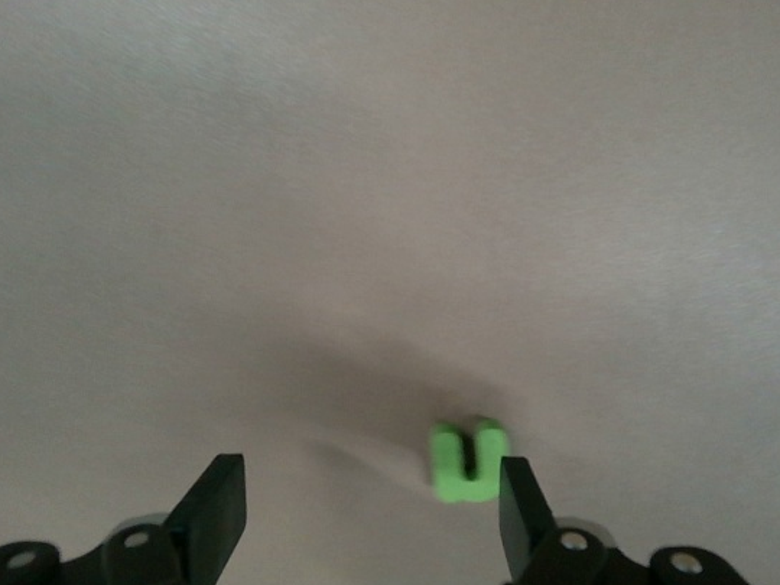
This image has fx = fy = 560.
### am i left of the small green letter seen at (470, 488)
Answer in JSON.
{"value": true}

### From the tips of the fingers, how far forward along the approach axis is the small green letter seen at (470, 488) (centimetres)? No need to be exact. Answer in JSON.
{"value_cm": 1}

